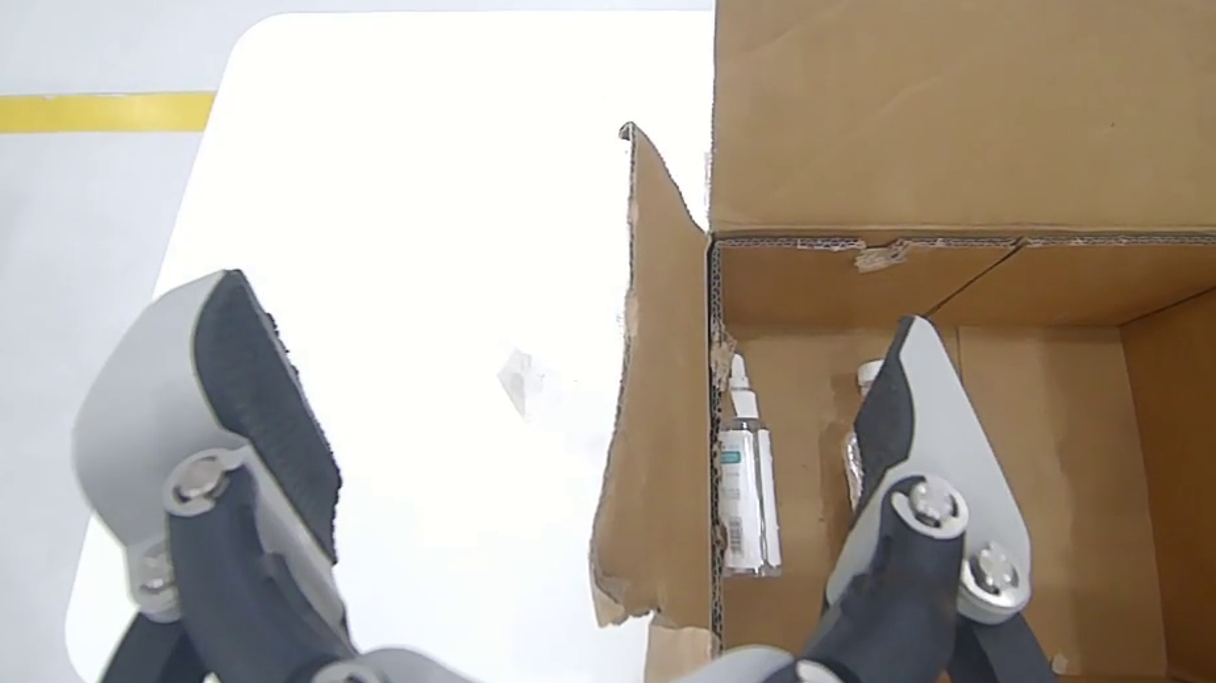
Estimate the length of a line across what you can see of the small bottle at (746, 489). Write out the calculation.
Physical size ≈ 14.5 cm
Edges: (737, 353), (752, 575)
Size in the image = √((752 − 737)² + (575 − 353)²) = 223 px
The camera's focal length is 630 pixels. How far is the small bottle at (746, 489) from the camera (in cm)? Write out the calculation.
Depth = focal length × physical size / size in the image = 630 × 14.5 / 223 = 41.0 cm
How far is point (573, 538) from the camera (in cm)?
43.5
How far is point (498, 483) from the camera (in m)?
0.451
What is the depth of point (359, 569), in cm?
44.3
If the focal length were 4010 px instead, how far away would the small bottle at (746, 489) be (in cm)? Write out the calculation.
Depth = focal length × physical size / size in the image = 4010 × 14.5 / 223 = 260.7 cm
